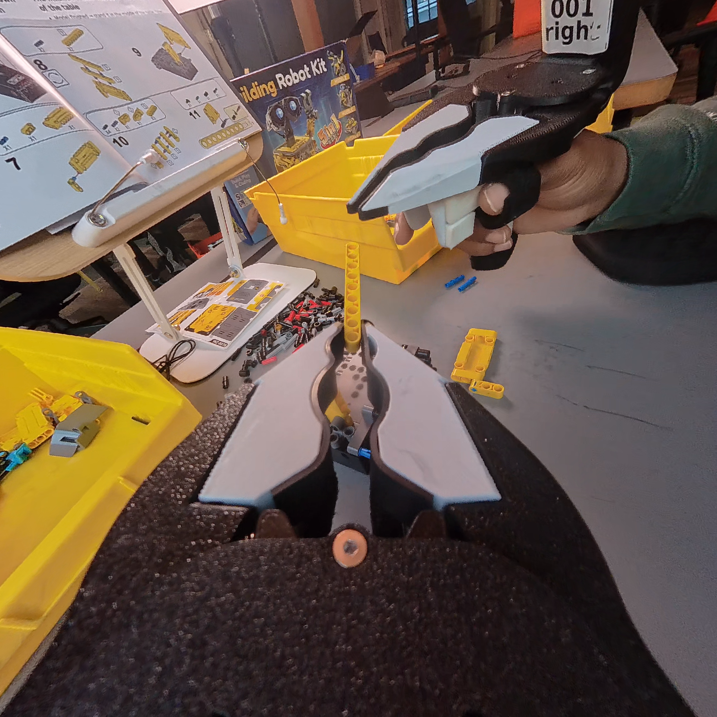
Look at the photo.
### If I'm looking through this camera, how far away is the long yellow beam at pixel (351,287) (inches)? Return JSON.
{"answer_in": 6.1}

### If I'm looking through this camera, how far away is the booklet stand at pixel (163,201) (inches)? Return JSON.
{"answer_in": 10.7}

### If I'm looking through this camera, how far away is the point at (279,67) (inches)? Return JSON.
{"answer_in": 19.1}

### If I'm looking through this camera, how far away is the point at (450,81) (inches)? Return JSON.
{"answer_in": 39.6}

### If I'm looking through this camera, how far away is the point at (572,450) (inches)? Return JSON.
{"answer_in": 7.2}

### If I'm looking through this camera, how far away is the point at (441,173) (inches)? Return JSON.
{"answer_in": 6.0}

